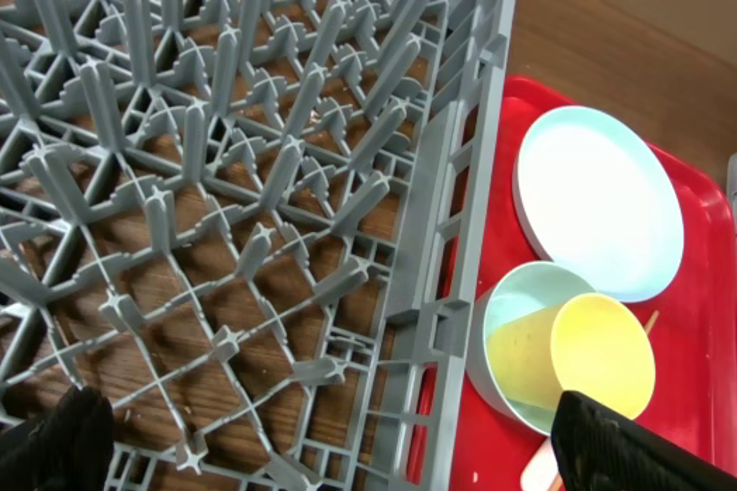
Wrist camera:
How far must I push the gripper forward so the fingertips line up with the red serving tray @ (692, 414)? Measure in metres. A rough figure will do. about 0.22 m
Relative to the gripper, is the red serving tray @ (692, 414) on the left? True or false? false
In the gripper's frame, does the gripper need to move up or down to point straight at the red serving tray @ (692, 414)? down
